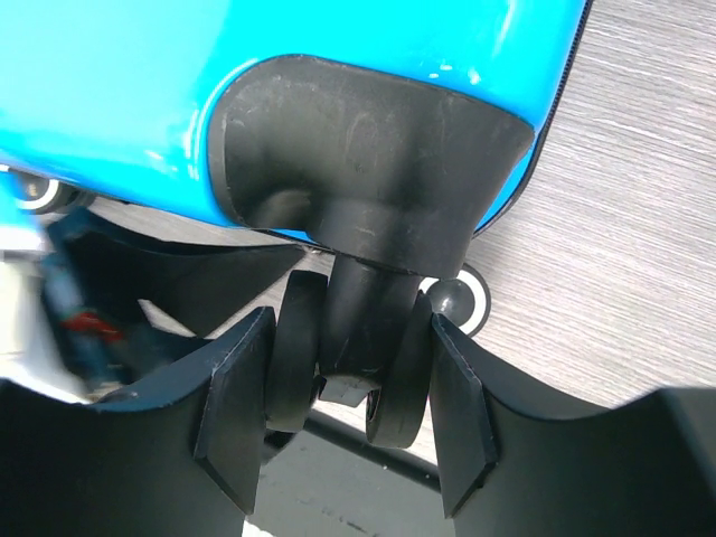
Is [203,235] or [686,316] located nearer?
[686,316]

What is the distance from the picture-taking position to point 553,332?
1.033 feet

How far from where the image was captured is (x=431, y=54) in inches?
3.71

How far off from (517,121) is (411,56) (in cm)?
2.9

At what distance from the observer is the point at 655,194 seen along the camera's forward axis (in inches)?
11.49

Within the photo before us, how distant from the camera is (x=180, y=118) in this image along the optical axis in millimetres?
105

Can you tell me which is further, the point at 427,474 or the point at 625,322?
the point at 427,474

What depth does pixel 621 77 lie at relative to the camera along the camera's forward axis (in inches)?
11.32

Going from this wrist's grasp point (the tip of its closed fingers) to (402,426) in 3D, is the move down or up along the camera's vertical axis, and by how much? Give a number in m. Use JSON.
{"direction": "down", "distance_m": 0.029}

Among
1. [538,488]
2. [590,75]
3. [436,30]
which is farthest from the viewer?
[590,75]

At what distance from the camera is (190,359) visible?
0.100 meters

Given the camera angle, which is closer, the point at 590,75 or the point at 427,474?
the point at 590,75

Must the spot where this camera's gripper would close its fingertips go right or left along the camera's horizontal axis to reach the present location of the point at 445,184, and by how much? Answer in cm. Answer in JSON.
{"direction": "right", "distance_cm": 2.3}

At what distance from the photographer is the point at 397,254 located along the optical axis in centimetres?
10.7

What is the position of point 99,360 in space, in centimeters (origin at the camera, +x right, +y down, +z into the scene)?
(-8.1, 2.9, 13.5)

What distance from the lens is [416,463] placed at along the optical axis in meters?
0.347

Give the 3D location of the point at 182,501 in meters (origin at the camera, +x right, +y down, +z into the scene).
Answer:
(-0.030, 0.039, 0.073)

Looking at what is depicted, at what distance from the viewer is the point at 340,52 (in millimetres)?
96

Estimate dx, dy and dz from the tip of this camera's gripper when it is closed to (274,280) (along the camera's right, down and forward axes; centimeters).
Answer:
(-4.6, -1.1, 10.5)

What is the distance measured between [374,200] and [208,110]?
45mm

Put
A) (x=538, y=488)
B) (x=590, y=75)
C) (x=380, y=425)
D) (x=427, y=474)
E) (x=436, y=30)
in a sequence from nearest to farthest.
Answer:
(x=538, y=488) < (x=436, y=30) < (x=380, y=425) < (x=590, y=75) < (x=427, y=474)

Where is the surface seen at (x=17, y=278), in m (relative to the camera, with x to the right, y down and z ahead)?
(-0.083, 0.002, 0.106)

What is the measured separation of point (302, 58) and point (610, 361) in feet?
1.009

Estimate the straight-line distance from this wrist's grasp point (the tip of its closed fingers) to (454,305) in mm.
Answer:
146

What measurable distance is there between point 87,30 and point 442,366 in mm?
123

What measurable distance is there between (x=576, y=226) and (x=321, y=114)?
0.259m
